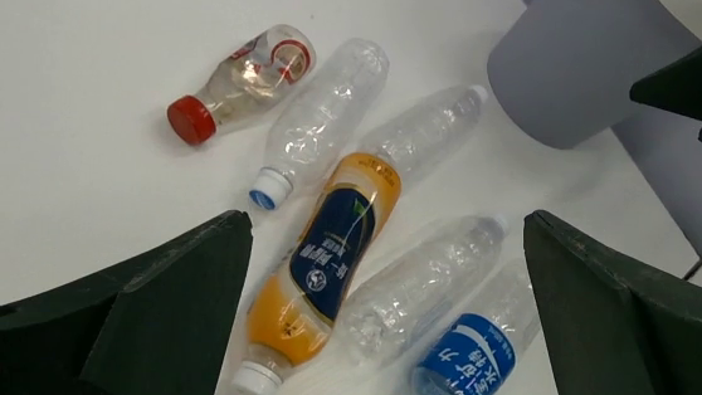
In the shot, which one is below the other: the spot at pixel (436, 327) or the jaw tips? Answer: The spot at pixel (436, 327).
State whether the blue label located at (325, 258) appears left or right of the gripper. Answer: Left.
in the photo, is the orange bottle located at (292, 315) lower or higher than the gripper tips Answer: Lower.
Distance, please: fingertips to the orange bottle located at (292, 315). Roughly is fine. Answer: 22 centimetres.
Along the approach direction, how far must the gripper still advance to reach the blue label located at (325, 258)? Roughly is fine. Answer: 9 centimetres.
